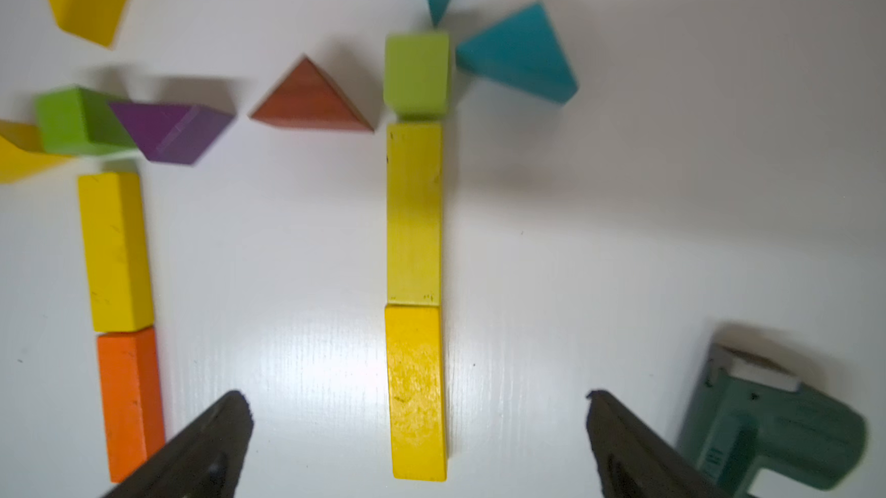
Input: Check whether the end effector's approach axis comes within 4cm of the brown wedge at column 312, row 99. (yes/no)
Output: No
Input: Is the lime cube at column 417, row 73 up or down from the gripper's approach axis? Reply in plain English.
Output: It's up.
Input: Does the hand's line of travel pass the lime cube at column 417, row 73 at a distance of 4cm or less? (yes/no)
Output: No
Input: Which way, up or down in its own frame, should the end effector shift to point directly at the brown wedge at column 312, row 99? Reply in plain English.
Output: It's up in the gripper's frame.
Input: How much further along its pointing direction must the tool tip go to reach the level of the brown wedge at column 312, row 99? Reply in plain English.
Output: Still 11.7cm.
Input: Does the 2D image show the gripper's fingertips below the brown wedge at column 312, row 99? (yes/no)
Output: Yes.
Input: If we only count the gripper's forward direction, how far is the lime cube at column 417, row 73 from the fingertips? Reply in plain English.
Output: Looks like 11.6cm.
